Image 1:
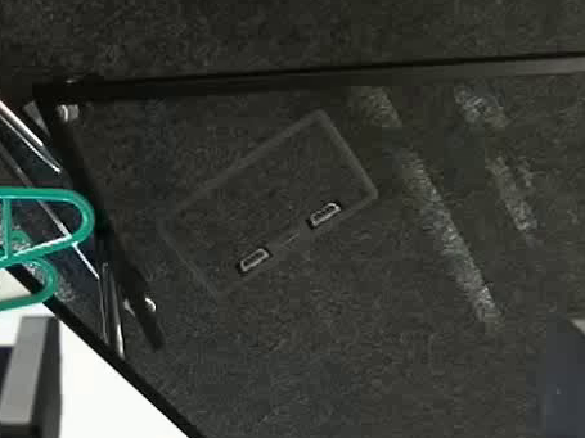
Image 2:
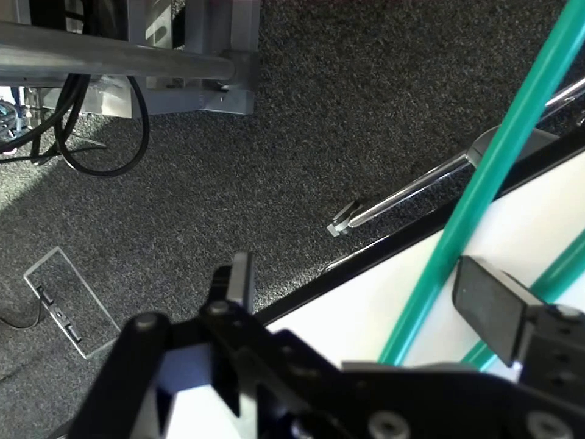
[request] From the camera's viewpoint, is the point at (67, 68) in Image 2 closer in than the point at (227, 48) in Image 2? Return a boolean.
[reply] true
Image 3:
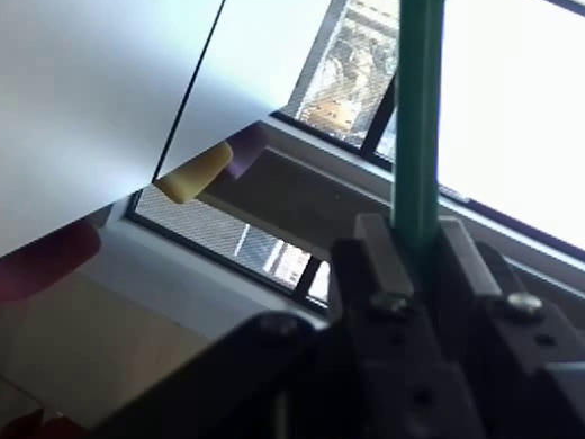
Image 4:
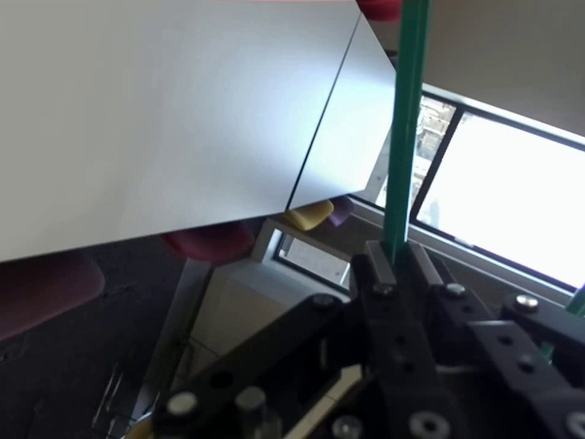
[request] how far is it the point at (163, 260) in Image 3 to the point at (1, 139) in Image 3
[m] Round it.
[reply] 2.7
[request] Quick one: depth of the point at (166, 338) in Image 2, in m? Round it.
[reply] 0.1
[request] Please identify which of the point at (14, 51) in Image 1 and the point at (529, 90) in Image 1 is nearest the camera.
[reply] point at (14, 51) in Image 1
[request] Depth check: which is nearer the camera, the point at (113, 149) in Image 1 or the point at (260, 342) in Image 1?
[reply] point at (113, 149) in Image 1
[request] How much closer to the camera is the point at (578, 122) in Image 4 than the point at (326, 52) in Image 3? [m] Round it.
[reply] 0.9
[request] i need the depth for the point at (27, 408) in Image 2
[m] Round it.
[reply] 1.5
